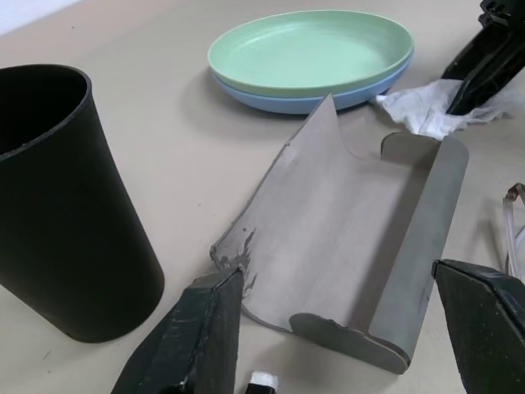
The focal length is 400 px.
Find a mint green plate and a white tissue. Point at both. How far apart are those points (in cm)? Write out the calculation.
Mint green plate: pixel (303, 53), depth ≈ 39.7 cm
White tissue: pixel (418, 108), depth ≈ 31.6 cm
Difference in the image plane ≈ 12.4 cm
Depth difference = 39.7 - 31.6 = 8.1 cm
Straight-line distance = √(difference in the image plane² + depth difference²) = √(12.4² + 8.1²) = 14.8 cm
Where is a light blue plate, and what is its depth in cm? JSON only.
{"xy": [345, 100], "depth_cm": 31.1}
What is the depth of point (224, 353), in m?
0.08
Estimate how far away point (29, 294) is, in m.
0.16
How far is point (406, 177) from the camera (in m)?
0.28
